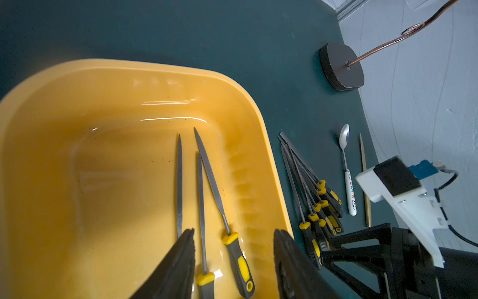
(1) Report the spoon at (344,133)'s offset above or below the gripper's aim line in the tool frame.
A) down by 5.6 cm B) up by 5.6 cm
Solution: A
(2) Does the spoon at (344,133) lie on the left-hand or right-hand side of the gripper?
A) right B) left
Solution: A
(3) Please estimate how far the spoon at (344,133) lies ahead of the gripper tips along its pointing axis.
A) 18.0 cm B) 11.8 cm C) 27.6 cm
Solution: C
